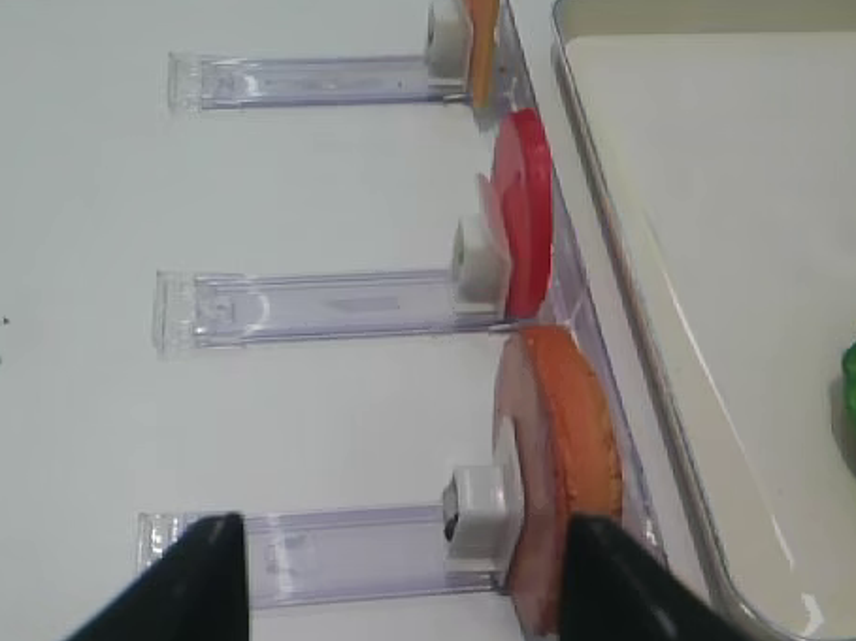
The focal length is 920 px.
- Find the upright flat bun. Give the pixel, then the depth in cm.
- (557, 474), 26.2 centimeters
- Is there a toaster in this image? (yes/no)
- no
